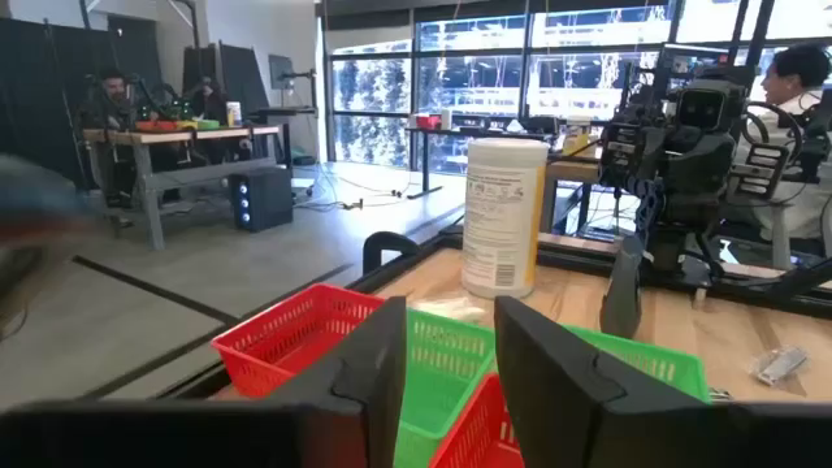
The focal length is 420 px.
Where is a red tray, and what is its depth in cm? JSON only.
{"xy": [278, 342], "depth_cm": 44.4}
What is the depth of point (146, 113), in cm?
329.7
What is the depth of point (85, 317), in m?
2.234
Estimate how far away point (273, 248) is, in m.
3.315
